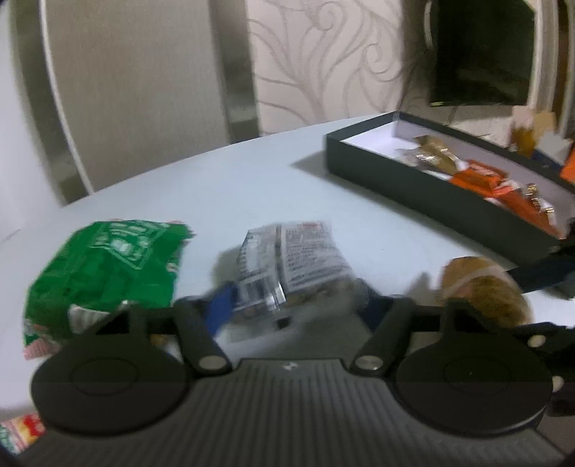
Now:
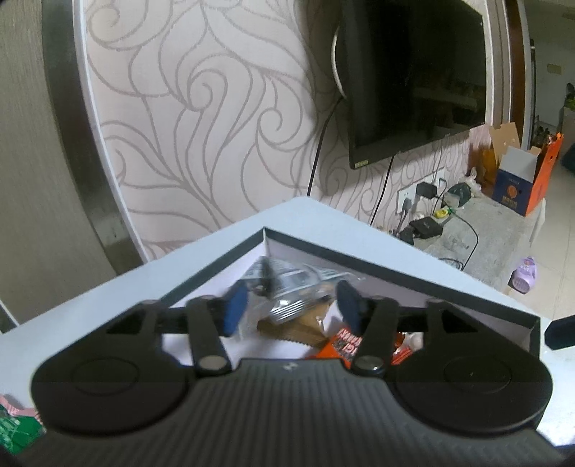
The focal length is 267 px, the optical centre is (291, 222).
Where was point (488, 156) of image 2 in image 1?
[527, 137]
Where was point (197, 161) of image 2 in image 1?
[315, 69]
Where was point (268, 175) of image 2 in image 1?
[364, 96]
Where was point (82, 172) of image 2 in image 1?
[228, 49]
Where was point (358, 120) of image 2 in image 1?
[439, 69]
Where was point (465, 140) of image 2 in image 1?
[509, 117]
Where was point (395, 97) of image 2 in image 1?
[465, 60]
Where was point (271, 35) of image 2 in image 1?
out of view
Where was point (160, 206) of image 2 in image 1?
[277, 99]
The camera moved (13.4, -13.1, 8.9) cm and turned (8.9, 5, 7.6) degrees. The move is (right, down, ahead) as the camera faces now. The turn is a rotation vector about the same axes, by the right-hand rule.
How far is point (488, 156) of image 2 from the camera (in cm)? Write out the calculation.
In image 1: (527, 137)
Lens distortion: too large to triangulate
Depth by eye ~ 109.8 cm
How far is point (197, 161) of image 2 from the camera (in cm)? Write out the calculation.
In image 1: (315, 69)
Lens distortion: too large to triangulate
Depth by eye ~ 44.4 cm
